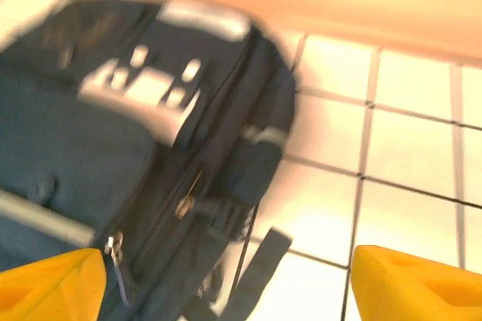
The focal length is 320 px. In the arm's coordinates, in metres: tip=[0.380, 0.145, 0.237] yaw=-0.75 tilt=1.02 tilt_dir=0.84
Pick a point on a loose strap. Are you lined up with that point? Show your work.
Loose strap: at (261, 273)
Spot straight below the gripper: (235, 317)
Error right in the picture ≈ 0.026 m
Error up in the picture ≈ 0.038 m
Picture right, in the arm's axes = (cos(yaw), sin(yaw)) = (cos(-0.75), sin(-0.75)) = (0.732, -0.682)
Picture up, in the arm's axes = (-sin(yaw), cos(yaw)) = (0.682, 0.732)
Move = error right × picture right + error up × picture up = 0.026 × (0.732, -0.682) + 0.038 × (0.682, 0.732) = (0.045, 0.010) m
Goal = tip + move = (0.380, 0.145) + (0.045, 0.010) = (0.425, 0.155) m
Distance to move = √(0.045² + 0.010²) = 0.046 m
Lined up (within 0.02 m)? 0.046 ≥ 0.02, so no
